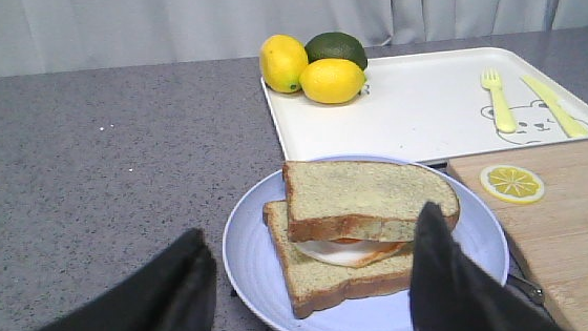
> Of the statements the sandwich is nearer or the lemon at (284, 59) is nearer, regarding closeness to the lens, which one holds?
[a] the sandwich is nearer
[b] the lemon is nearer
[a] the sandwich is nearer
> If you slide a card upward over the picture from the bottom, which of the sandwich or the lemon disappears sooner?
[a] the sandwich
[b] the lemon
[a] the sandwich
